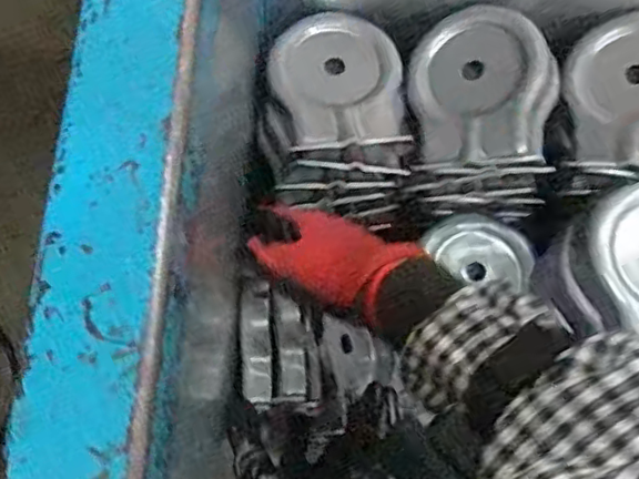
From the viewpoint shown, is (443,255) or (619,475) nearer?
(619,475)

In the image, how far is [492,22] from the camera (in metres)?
0.511

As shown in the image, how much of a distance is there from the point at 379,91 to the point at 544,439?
304 millimetres

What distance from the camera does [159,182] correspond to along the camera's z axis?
0.203 m

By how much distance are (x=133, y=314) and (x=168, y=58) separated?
0.084 metres

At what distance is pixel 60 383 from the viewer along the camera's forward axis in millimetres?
180

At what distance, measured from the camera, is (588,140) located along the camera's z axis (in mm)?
500

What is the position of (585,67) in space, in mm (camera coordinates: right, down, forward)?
(192, -125, 520)

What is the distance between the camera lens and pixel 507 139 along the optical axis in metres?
0.494

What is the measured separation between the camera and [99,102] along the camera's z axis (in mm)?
210

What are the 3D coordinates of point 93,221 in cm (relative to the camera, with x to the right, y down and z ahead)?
(-6.7, -0.5, 19.6)

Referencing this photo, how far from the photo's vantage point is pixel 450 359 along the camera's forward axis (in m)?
0.319

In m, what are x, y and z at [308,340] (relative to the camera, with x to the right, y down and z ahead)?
(-0.009, 0.075, 0.497)

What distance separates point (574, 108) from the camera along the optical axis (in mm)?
518

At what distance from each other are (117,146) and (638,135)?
0.405 m

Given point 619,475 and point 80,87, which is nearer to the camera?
point 80,87

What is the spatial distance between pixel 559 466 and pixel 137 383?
0.165 m

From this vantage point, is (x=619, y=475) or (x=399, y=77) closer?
(x=619, y=475)

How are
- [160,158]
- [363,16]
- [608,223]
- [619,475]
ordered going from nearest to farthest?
[160,158] → [619,475] → [608,223] → [363,16]

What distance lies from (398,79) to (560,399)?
0.318m

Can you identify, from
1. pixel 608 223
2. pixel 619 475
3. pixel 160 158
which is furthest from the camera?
pixel 608 223

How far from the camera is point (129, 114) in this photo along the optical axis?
208 millimetres

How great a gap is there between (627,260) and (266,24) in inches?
11.77
